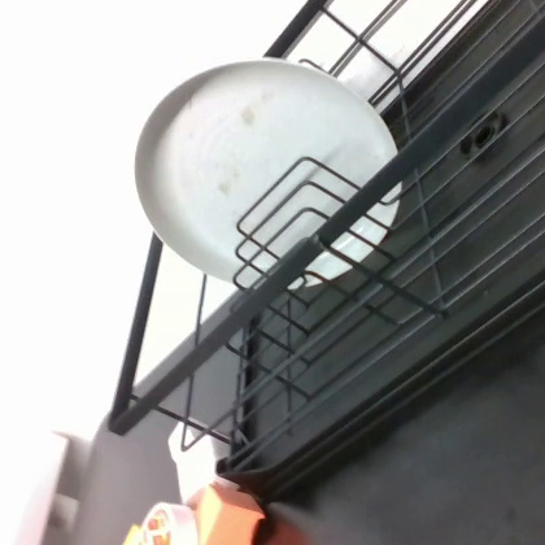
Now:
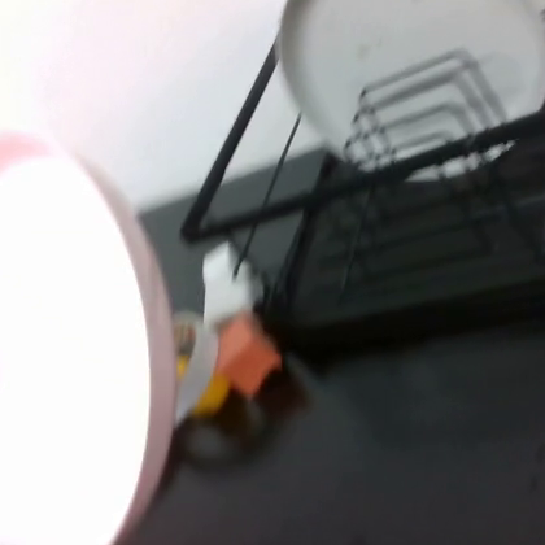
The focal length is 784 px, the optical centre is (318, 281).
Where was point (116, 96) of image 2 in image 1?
[47, 320]
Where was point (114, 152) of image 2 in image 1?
[68, 370]
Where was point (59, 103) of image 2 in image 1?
out of view
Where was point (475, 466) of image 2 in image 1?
out of view
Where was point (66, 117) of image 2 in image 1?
[12, 357]
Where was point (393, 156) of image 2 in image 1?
hidden
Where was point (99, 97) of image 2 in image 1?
[33, 327]
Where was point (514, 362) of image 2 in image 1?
[459, 429]
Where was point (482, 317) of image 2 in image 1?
[419, 395]
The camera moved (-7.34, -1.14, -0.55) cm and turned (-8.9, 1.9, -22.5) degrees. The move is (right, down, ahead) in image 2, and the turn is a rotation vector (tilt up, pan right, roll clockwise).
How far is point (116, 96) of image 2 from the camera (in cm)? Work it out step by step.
Match in image 1: (47, 320)
Lens distortion: small
Corrected for the turn = (47, 320) rotated by (8.9, -1.9, 22.5) degrees = (44, 86)
Shift in x = 44 - 116 = -72 px
Pixels from centre = 44 - 318 = -274 px
Depth = (focal length × move right - pixels from centre × move ahead) / shift = (784 × (-7.34) - (-274) × (-0.55)) / (-72) = (-5754.56 - 150.7) / (-72) = -5905.26 / (-72) = 82.0 cm
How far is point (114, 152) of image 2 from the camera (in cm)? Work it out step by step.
Match in image 1: (68, 370)
Lens distortion: small
Corrected for the turn = (68, 370) rotated by (8.9, -1.9, 22.5) degrees = (47, 142)
Shift in x = 47 - 114 = -67 px
Pixels from centre = 47 - 318 = -271 px
Depth = (focal length × move right - pixels from centre × move ahead) / shift = (784 × (-7.34) - (-271) × (-0.55)) / (-67) = (-5754.56 - 149.05) / (-67) = -5903.61 / (-67) = 88.1 cm
